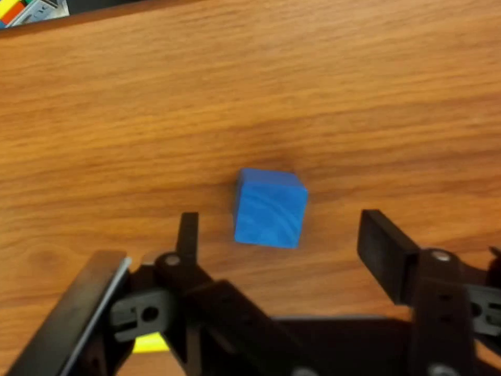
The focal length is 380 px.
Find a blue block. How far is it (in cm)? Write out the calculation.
Position in the image: (271, 200)
Opposite edges: (235, 204), (304, 212)
Apparent size = sqrt((304 - 235)^2 + (212 - 204)^2) = 69 px
True size: about 3.3 cm
Distance = focal length * true size / apparent size = 380 * 3.3 / 69 = 18.2 cm
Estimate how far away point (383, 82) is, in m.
0.199
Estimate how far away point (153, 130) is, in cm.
21.1
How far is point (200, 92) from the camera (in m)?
0.204
